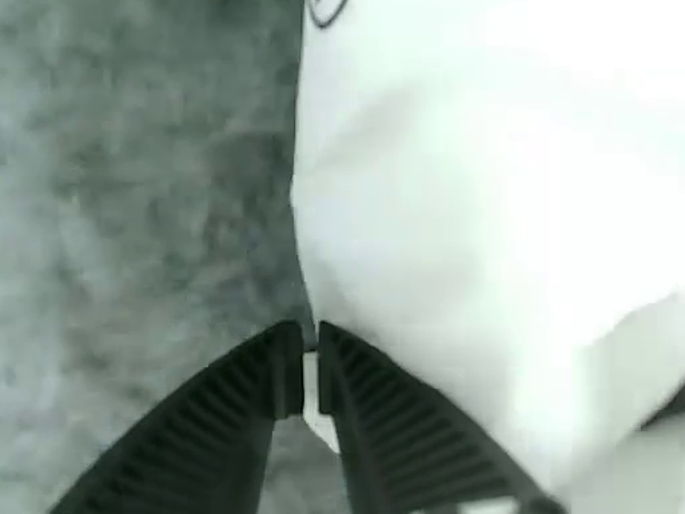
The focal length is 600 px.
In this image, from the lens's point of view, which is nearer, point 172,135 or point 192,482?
point 192,482

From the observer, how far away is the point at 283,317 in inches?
5.07

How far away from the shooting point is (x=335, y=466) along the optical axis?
14.1cm

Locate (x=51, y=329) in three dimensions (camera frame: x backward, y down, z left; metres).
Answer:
(-0.130, 0.015, 0.063)

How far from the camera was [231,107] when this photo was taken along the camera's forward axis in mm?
115

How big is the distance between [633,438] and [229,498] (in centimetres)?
7.0

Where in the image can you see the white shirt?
(524, 158)

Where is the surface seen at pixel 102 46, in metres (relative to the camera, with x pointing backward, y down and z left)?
(-0.112, -0.039, 0.045)

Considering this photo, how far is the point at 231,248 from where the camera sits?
12.4 cm

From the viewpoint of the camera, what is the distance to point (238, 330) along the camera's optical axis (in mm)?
130

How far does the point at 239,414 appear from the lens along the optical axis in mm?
102

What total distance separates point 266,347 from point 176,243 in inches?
1.12

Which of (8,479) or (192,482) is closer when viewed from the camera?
(192,482)

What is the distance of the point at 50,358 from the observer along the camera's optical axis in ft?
0.434

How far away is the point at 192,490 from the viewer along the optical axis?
0.086m

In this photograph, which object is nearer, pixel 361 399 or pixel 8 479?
pixel 361 399

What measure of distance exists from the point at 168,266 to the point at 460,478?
0.235ft
